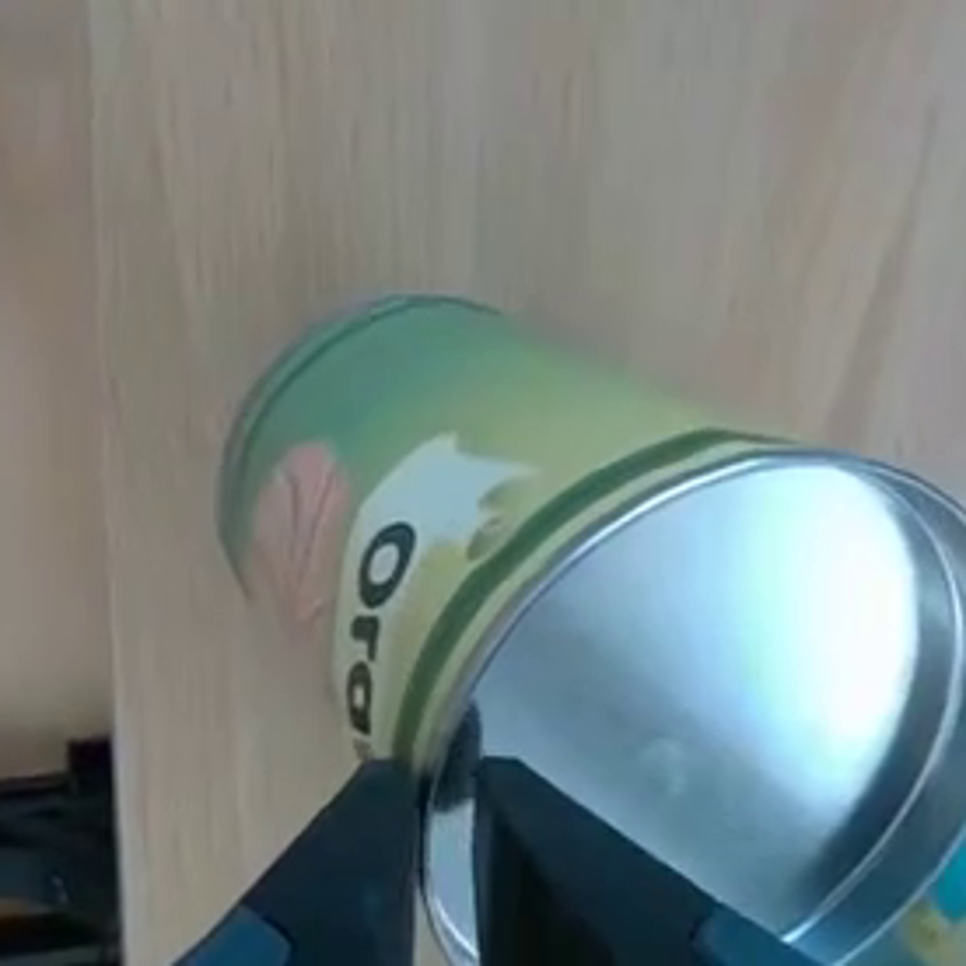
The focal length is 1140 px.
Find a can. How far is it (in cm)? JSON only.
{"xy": [652, 600], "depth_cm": 13.1}
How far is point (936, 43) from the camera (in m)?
0.20
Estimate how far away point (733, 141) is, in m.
0.19
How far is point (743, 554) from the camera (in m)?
0.13
